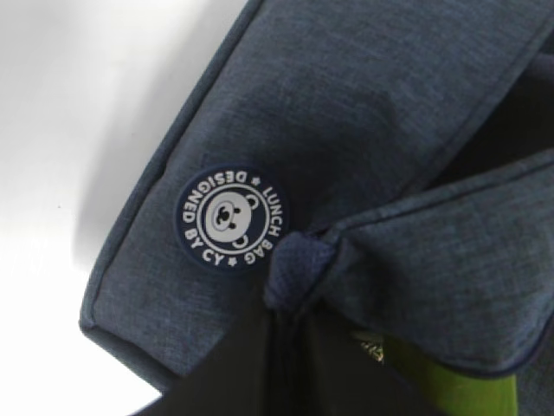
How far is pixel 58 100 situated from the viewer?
0.642 ft

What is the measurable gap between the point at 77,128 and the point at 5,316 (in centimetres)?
8.8

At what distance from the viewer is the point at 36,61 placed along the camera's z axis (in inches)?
7.57

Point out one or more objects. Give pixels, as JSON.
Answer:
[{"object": "round badge", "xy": [231, 217]}]

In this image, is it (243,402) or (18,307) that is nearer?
(243,402)

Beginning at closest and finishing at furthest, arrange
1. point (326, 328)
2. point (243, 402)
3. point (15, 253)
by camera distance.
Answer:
point (243, 402), point (326, 328), point (15, 253)

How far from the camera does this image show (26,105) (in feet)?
0.62

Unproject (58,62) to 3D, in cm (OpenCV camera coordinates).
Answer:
(-10.0, -6.0, 19.6)

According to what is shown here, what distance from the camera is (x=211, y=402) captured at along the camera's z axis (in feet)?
0.21

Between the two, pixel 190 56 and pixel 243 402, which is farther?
pixel 190 56

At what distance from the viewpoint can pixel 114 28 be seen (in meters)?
0.21

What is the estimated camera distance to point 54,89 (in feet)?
0.64

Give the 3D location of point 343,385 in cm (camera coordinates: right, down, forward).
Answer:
(1.1, 3.2, 7.1)

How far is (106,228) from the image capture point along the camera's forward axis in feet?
0.67

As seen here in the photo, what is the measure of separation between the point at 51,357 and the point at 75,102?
11.6 centimetres

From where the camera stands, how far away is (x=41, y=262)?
192mm

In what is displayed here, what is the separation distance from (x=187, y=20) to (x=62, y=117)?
79 mm
